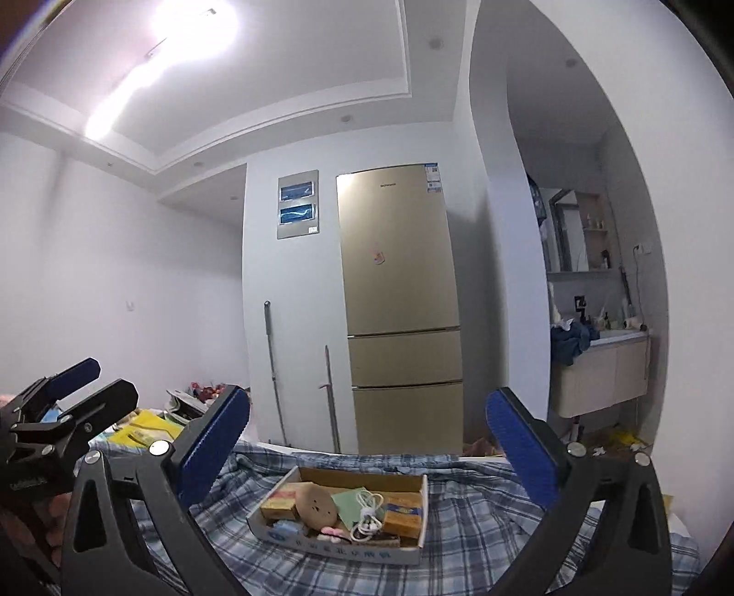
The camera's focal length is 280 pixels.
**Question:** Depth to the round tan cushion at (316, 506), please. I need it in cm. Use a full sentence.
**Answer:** Measured from the camera, the round tan cushion at (316, 506) is 32.7 cm away.

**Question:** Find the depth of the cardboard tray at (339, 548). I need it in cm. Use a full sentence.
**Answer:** The range from the camera to the cardboard tray at (339, 548) is 25.0 cm.

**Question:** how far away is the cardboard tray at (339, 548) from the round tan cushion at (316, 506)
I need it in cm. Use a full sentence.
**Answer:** Taking depth into account, the round tan cushion at (316, 506) and the cardboard tray at (339, 548) are 8.7 cm apart.

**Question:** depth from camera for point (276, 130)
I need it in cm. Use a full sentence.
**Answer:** Point (276, 130) appears at a camera distance of 175.5 cm.

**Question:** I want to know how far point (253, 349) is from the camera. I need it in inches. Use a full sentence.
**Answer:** Measured from the camera, point (253, 349) is 77.0 in away.

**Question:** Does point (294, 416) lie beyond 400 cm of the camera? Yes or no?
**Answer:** no

